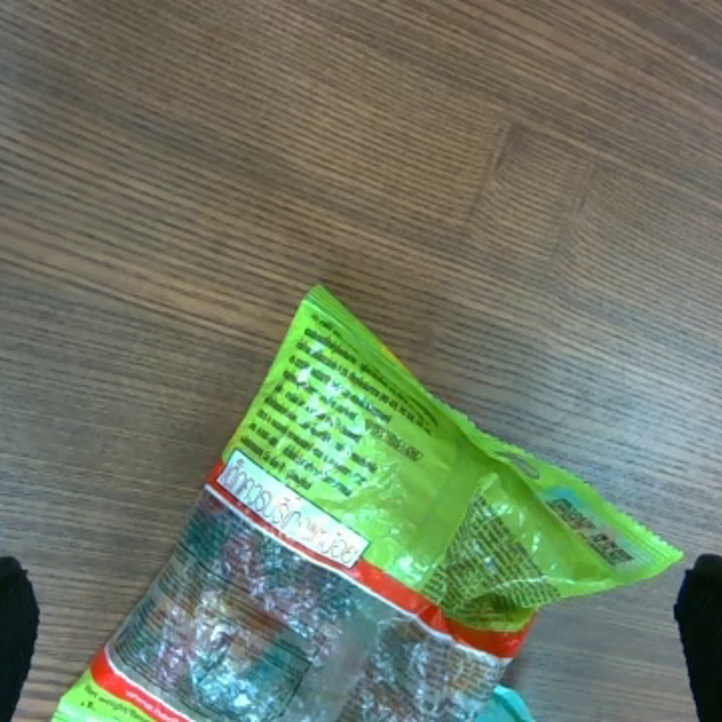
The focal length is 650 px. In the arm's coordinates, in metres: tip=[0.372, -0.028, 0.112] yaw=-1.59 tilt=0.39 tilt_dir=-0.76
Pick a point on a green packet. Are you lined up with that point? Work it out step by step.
Green packet: at (388, 534)
Spot straight below the gripper: (262, 411)
Offset right in the image ≈ 0.034 m
Offset up in the image ≈ -0.032 m
Image right, in the arm's axes = (cos(yaw), sin(yaw)) = (cos(-1.59), sin(-1.59)) = (-0.019, -1.000)
Image up, in the arm's axes = (-sin(yaw), cos(yaw)) = (1.000, -0.019)
Move = offset right × image right + offset up × image up = 0.034 × (-0.019, -1.000) + (-0.032) × (1.000, -0.019) = (-0.033, -0.033) m
New position = tip + move = (0.372, -0.028) + (-0.033, -0.033) = (0.339, -0.061) m
Distance to move = √((-0.033)² + (-0.033)²) = 0.047 m
Lined up (within 0.02 m)? 0.047 ≥ 0.02, so no
